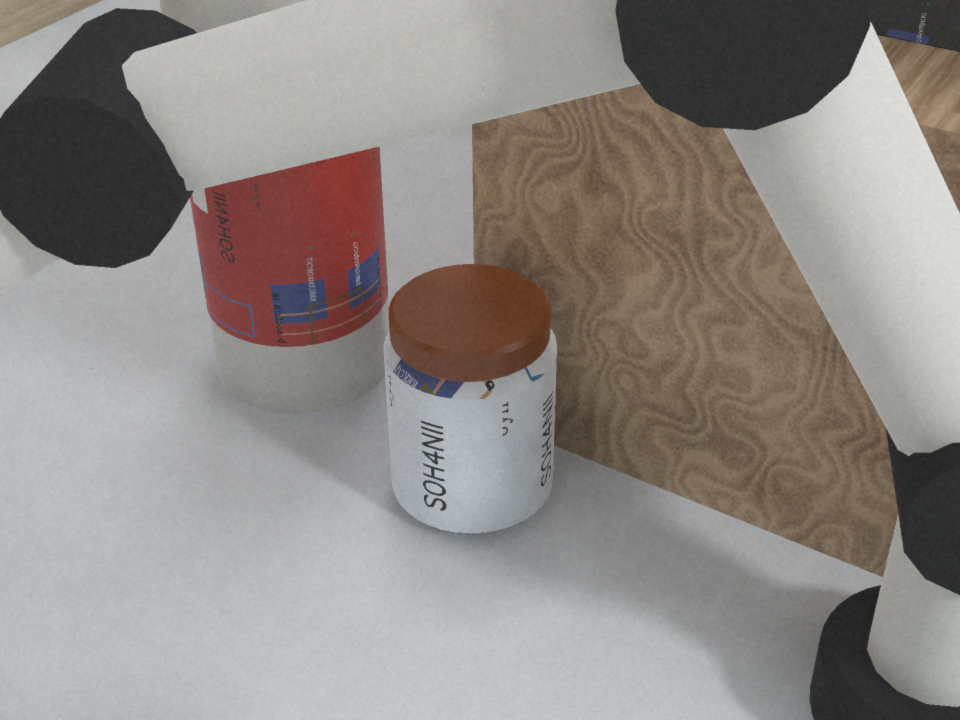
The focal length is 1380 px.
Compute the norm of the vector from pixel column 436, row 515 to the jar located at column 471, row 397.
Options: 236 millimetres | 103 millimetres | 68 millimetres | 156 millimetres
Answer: 68 millimetres
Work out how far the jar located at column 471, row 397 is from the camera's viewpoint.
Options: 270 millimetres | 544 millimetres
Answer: 544 millimetres
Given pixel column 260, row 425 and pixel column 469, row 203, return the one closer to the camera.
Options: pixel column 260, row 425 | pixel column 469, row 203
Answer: pixel column 260, row 425
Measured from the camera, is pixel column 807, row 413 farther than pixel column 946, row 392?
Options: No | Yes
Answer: Yes
